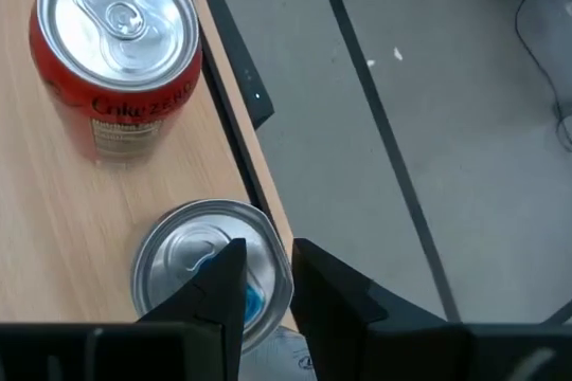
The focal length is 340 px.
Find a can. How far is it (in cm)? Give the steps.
Location: (117, 53)
Edge pixels: (42, 80), (196, 80)
Apparent size = 196 - 42 = 154 px
True size ≈ 5.5 cm
Distance from the camera = focal length · true size / apparent size = 340 · 5.5 / 154 = 12.1 cm
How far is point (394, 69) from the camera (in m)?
1.567
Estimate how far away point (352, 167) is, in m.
1.425
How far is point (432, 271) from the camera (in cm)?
156.6
